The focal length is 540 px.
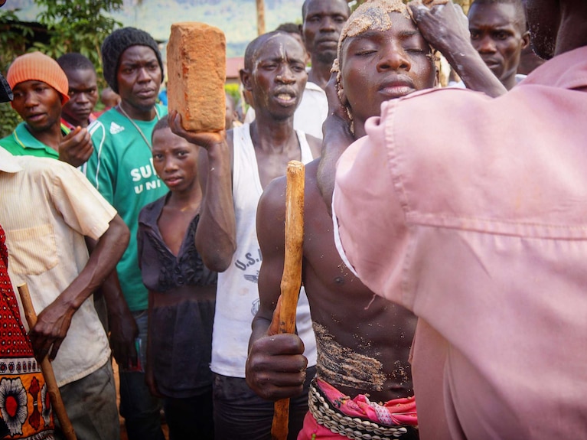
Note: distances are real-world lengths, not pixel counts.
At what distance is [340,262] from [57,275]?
1627 mm

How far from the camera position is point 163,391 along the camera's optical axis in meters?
3.29

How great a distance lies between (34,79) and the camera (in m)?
4.13

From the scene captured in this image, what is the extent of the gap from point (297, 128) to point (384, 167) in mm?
3303

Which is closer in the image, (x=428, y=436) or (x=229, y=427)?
(x=428, y=436)

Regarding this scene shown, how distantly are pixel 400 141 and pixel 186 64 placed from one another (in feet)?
7.22

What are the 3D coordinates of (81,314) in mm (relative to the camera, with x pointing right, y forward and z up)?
(-1140, 2957, -510)

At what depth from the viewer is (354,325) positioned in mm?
2009

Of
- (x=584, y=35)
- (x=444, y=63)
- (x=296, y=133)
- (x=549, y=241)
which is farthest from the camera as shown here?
(x=296, y=133)

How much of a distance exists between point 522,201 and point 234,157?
2406 millimetres

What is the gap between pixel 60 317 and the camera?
8.93ft

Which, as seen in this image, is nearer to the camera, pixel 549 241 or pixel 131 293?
pixel 549 241

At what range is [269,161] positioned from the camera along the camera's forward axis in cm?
320

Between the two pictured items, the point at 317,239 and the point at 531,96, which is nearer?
the point at 531,96

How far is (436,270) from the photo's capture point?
94cm

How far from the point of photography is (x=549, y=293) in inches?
33.6

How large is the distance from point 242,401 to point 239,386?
0.08m

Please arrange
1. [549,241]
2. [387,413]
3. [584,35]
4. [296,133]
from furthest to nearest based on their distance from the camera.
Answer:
[296,133] > [387,413] > [584,35] > [549,241]

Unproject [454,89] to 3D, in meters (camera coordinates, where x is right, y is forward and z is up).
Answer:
(0.29, 0.97, 0.23)

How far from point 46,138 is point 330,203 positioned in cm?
326

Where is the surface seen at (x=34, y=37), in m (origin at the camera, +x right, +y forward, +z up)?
(-6.17, 13.16, 4.35)

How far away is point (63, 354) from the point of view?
113 inches

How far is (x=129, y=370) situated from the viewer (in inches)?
142
